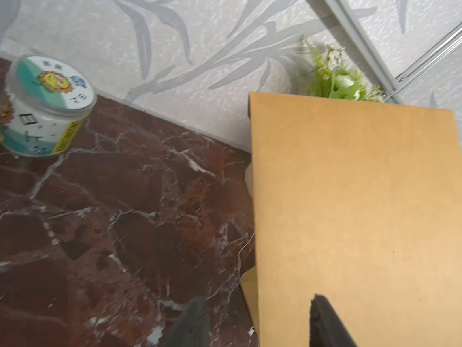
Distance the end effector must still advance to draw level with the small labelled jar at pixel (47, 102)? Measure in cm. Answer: 22.2 cm.
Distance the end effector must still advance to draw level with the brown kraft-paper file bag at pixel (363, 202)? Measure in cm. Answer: 7.1 cm.
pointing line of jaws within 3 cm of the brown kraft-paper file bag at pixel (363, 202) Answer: No.
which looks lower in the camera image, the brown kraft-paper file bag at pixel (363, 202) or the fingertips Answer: The fingertips.
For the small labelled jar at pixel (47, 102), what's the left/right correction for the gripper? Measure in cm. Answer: Left: 22.5 cm.
